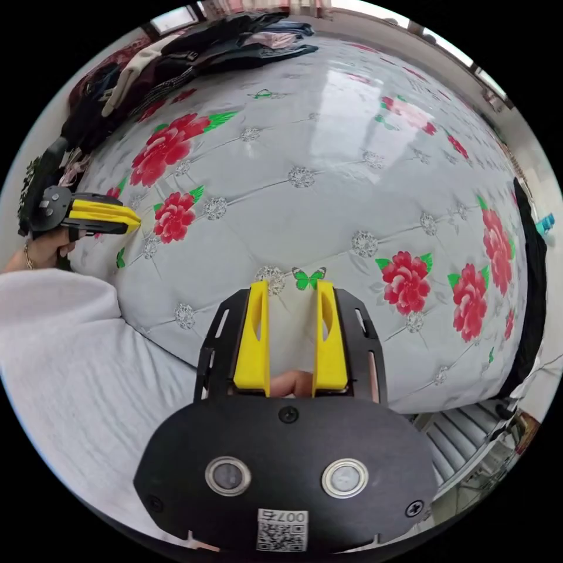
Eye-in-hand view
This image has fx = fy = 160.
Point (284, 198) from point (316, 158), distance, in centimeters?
approx. 7.4 centimeters
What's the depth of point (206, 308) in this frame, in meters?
approx. 0.173 meters
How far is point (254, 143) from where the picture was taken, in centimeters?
approx. 17.3 centimeters
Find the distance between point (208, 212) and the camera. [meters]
approx. 0.175 meters
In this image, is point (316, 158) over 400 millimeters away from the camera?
no
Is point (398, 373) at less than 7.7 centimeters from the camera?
no
